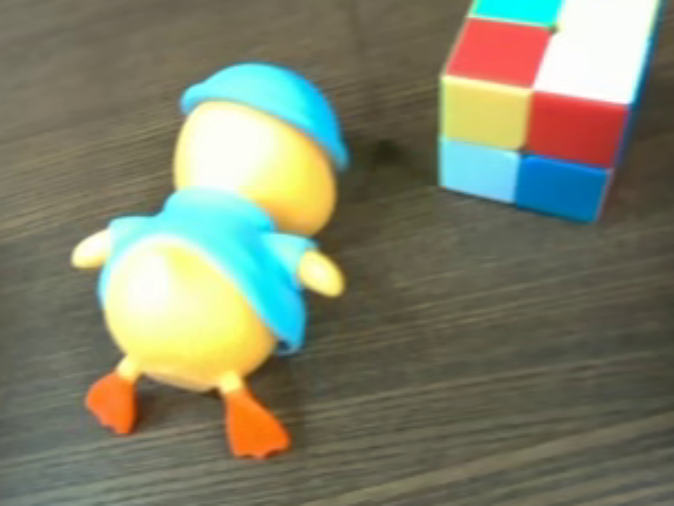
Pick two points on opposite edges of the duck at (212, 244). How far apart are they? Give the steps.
Actual span ~ 9.8 cm
Opposite edges: (185, 388), (247, 62)
Span in pixels = sqrt((247 - 185)**2 + (388 - 62)**2) = 332 px
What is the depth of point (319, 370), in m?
0.211
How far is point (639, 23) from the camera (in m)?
0.190
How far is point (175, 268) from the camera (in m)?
0.179
